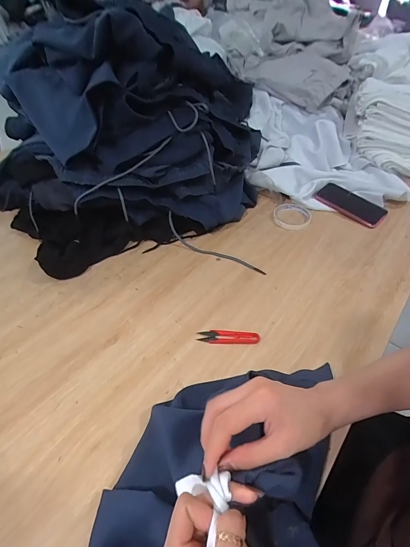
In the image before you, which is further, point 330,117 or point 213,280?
point 330,117

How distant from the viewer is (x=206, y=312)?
0.530m

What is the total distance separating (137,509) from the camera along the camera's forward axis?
0.311 meters

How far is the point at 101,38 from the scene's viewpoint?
0.479 meters

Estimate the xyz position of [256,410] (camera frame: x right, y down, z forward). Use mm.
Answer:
(44, 116, 252)

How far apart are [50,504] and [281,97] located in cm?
103.0

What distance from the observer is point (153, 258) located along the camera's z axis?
2.056 feet

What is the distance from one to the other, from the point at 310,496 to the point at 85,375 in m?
0.333

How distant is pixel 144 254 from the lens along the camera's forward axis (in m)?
0.637

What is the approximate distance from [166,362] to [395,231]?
59.3 centimetres

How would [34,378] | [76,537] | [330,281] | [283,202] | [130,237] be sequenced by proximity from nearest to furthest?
[76,537]
[34,378]
[330,281]
[130,237]
[283,202]

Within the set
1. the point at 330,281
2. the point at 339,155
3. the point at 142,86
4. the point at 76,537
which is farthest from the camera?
the point at 339,155

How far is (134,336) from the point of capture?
1.647 feet

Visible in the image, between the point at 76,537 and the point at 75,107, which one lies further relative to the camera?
the point at 75,107

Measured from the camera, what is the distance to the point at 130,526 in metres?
0.303

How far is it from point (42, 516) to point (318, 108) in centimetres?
104.4

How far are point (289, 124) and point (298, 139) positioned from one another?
65 millimetres

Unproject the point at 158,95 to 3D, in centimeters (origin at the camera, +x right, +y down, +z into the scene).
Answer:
(-8.4, -32.5, 54.4)

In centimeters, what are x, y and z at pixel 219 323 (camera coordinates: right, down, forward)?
(2.5, 8.6, 51.0)

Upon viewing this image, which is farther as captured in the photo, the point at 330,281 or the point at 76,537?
the point at 330,281

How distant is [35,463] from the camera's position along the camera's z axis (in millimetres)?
372

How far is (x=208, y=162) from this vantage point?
59.3 cm

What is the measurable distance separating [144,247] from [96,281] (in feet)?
0.433
